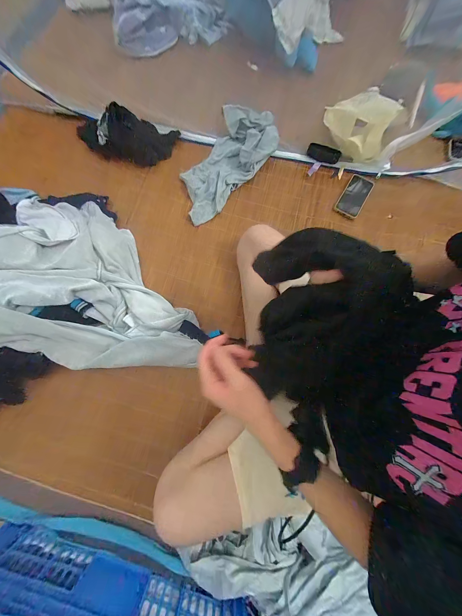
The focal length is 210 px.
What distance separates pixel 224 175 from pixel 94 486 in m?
0.910

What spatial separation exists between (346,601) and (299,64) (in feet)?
5.080

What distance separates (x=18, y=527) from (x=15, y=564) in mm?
72

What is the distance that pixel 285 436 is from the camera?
27.3 cm

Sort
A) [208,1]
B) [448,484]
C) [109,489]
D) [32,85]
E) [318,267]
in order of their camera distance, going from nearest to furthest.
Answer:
[448,484]
[318,267]
[109,489]
[32,85]
[208,1]

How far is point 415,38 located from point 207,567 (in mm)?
1563

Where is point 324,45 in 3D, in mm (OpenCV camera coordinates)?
(343, -963, 777)

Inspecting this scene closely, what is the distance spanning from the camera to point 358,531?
257 mm

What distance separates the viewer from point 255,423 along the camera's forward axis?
0.868ft

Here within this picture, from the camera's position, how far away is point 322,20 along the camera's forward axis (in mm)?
689

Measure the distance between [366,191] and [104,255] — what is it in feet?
2.806

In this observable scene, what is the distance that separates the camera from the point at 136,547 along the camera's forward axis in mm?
444

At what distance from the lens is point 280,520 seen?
422 mm

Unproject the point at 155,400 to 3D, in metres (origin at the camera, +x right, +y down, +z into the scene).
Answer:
(-0.196, 0.242, 0.553)

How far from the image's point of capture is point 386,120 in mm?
621

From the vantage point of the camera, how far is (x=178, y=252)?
26.55 inches

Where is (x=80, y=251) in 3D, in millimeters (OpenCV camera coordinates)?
(-403, -152, 568)

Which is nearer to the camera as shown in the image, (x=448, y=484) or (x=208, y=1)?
(x=448, y=484)

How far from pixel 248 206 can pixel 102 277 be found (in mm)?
495

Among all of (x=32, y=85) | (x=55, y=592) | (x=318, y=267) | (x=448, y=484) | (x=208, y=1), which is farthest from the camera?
(x=208, y=1)

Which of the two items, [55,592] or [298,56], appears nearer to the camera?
[55,592]

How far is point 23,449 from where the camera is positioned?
49.9 centimetres

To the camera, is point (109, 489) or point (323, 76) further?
point (323, 76)
